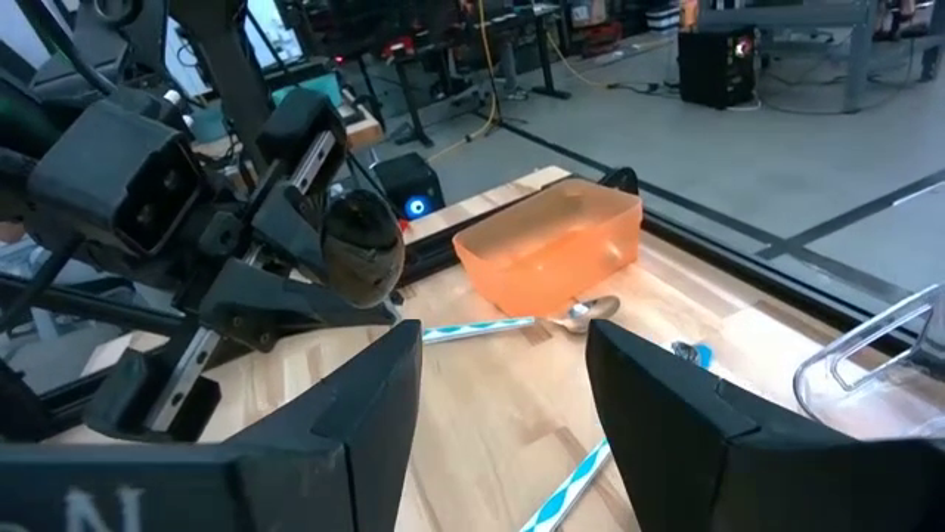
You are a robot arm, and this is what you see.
[request] Sweeping a sheet leftward across the whole view, which ends up covered last: the spoon located at x=609, y=305 or the thin teal-and-white diamond-patterned handle located at x=437, y=334?
[reply] The thin teal-and-white diamond-patterned handle
[request] Trimming a strip off just one side edge, which side, right or left, would you crop to cut out the spoon located at x=609, y=305 but keep the thin teal-and-white diamond-patterned handle located at x=437, y=334?
[reply] Right
